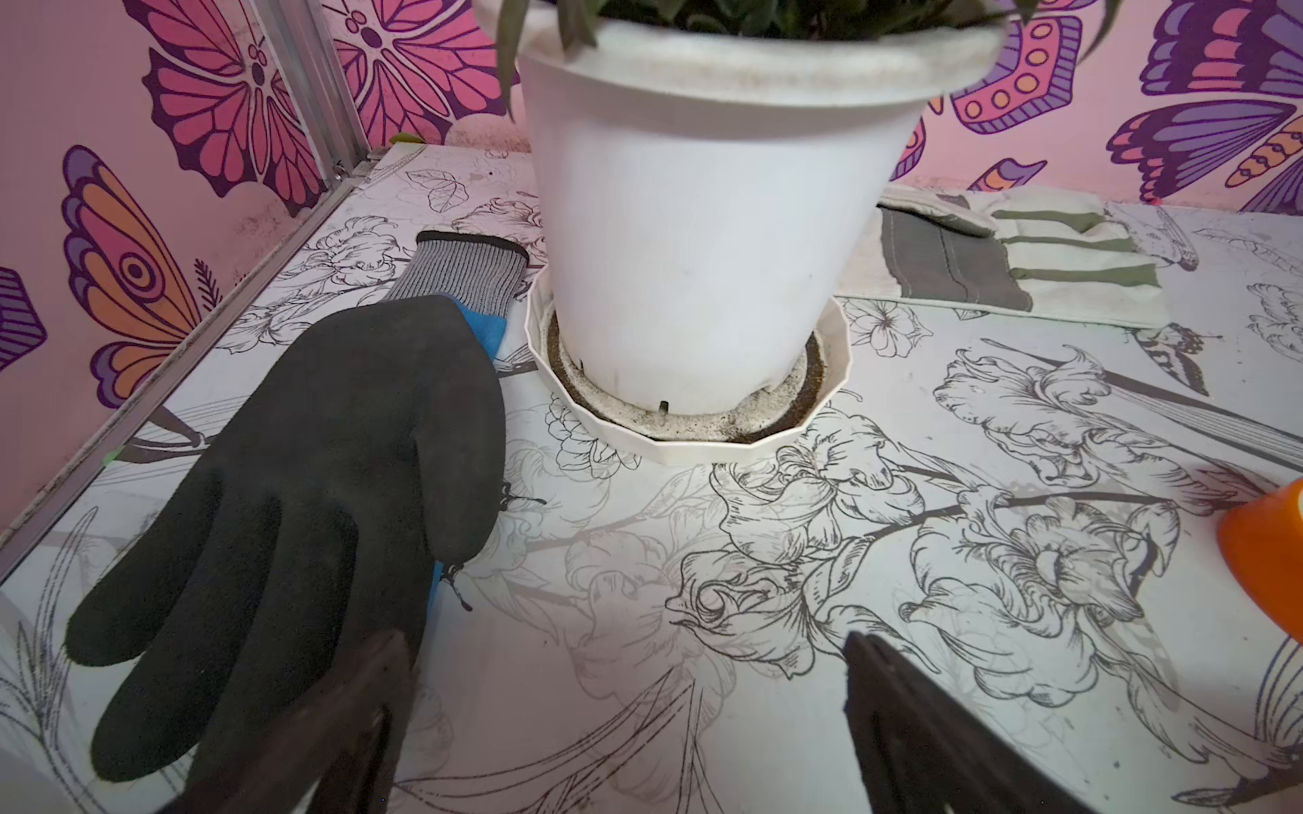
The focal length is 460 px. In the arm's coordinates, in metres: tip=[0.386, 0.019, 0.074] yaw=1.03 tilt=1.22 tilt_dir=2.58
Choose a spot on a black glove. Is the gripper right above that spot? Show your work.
Black glove: pixel (346, 484)
Spot straight below the gripper: (620, 722)
Error right in the picture ≈ -0.098 m
Error up in the picture ≈ 0.061 m
Picture right, in the arm's axes = (cos(yaw), sin(yaw)) = (cos(1.03), sin(1.03)) = (0.515, 0.857)
Picture up, in the arm's axes = (-sin(yaw), cos(yaw)) = (-0.857, 0.515)
Move = error right * picture right + error up * picture up = -0.098 * (0.515, 0.857) + 0.061 * (-0.857, 0.515) = (-0.103, -0.053) m
Target = tip + move = (0.386, 0.019) + (-0.103, -0.053) = (0.283, -0.034) m
Distance to move = sqrt((-0.103)^2 + (-0.053)^2) = 0.116 m
Lined up (within 0.02 m)? 0.116 >= 0.02, so no
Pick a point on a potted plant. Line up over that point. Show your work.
Potted plant: pixel (721, 120)
Spot straight below the gripper: (620, 722)
Error right in the picture ≈ 0.020 m
Error up in the picture ≈ 0.096 m
Picture right, in the arm's axes = (cos(yaw), sin(yaw)) = (cos(1.03), sin(1.03)) = (0.515, 0.857)
Picture up, in the arm's axes = (-sin(yaw), cos(yaw)) = (-0.857, 0.515)
Move = error right * picture right + error up * picture up = 0.020 * (0.515, 0.857) + 0.096 * (-0.857, 0.515) = (-0.072, 0.067) m
Target = tip + move = (0.386, 0.019) + (-0.072, 0.067) = (0.314, 0.086) m
Distance to move = sqrt((-0.072)^2 + 0.067^2) = 0.098 m
Lined up before the move (within 0.02 m)? 0.098 >= 0.02, so no
